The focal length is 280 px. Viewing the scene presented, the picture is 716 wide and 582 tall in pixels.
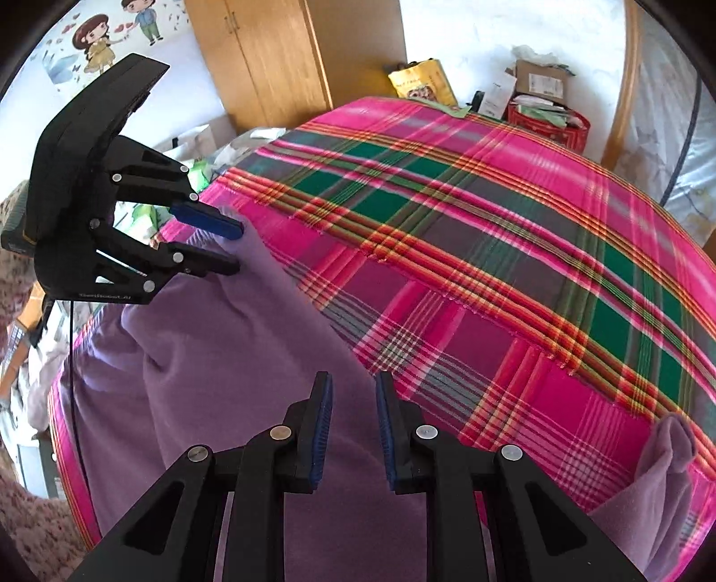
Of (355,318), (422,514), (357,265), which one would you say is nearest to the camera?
(422,514)

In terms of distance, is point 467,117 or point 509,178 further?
point 467,117

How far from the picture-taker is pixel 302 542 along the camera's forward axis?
93 millimetres

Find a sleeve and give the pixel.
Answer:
(667, 452)

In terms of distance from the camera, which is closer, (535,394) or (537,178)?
(535,394)

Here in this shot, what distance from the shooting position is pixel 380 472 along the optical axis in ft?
0.36

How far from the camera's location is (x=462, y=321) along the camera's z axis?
15.4 cm

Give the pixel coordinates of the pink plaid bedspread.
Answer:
(492, 269)

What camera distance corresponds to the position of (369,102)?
36.6cm

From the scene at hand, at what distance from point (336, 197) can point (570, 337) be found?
215mm

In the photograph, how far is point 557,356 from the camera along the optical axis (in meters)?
0.13

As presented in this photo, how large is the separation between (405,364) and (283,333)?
2.83 inches

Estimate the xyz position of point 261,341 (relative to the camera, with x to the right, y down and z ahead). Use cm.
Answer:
(-5.7, 2.0, 15.7)

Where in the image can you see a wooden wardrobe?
(269, 58)

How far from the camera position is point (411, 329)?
0.517ft

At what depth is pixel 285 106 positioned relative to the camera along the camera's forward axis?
2.859 feet

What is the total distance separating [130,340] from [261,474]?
0.647 ft

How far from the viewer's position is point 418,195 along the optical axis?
218mm

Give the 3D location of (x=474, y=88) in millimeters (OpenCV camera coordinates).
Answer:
(496, -934, 817)

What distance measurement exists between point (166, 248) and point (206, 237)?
8.0 cm
